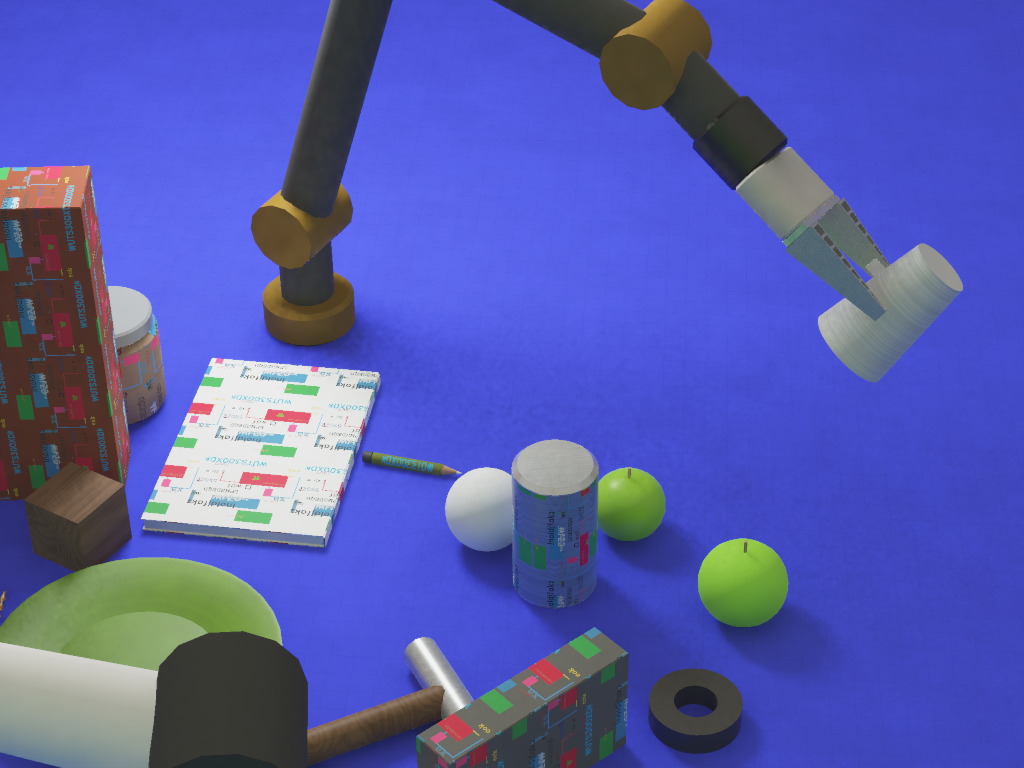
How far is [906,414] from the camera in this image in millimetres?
1910

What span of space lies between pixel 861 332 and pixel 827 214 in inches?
4.32

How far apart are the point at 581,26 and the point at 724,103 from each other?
0.409ft

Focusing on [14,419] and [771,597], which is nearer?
[771,597]

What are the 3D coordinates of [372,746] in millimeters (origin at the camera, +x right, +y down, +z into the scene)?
(-101, 263, 1601)

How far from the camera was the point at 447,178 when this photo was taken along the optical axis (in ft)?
7.305

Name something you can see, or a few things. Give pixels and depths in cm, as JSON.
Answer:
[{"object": "ball", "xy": [481, 509], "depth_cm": 172.8}, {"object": "pen", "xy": [407, 464], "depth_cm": 184.7}]

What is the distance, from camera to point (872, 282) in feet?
5.512

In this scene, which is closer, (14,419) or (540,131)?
(14,419)

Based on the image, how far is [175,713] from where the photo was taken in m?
1.015

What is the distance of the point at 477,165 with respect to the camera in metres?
2.246

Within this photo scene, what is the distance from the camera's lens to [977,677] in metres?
1.652

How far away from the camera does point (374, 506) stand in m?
1.817

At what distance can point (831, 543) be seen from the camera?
1.775 metres

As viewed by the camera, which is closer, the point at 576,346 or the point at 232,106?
the point at 576,346

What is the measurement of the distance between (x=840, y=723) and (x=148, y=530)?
0.580 metres

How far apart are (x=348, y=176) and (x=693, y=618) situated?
0.723m

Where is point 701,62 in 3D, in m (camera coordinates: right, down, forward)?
(0.145, -0.246, 1.687)
